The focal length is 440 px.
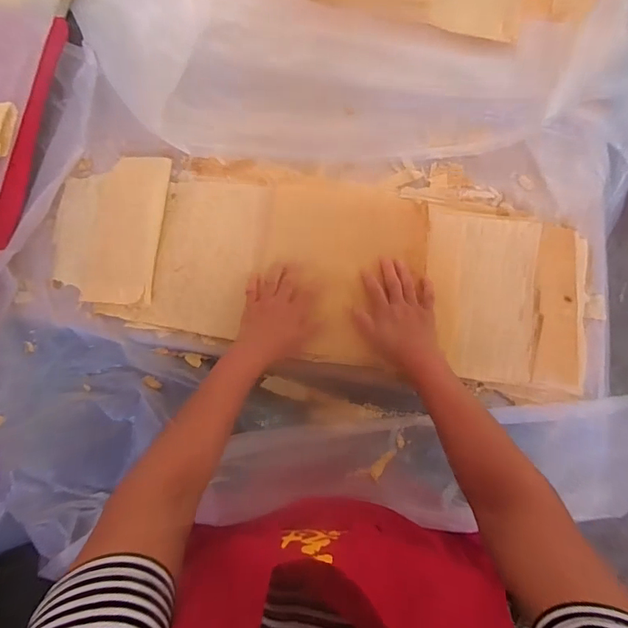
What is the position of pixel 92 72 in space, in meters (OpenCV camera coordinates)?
(-0.385, -0.419, 0.761)

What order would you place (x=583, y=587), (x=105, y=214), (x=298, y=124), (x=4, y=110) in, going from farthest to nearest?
(x=298, y=124)
(x=105, y=214)
(x=4, y=110)
(x=583, y=587)

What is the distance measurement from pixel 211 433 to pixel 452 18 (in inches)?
34.32

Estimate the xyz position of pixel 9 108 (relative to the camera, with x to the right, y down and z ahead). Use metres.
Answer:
(-0.442, -0.298, 0.635)

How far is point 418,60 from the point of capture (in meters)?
0.836

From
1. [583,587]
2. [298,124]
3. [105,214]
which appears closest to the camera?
[583,587]

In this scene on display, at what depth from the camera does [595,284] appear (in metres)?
0.711

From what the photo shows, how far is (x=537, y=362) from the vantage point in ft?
2.158

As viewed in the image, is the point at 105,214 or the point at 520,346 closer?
the point at 520,346

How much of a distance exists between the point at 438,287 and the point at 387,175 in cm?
22.9

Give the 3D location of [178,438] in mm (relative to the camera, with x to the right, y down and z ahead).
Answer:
(-139, 127, 448)

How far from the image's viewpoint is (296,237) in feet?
2.290

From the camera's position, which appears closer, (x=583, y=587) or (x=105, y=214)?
(x=583, y=587)

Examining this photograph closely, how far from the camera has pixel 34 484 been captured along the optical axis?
61.3cm

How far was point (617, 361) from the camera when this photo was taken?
1.218 metres

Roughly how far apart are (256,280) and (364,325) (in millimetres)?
178

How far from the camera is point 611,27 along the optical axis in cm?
69.7

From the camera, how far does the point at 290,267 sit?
0.684 m

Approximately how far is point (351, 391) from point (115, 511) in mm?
396

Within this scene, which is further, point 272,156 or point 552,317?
point 272,156

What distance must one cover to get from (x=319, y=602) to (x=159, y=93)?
741 millimetres

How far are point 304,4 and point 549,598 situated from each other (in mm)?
960

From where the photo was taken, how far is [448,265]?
0.691m
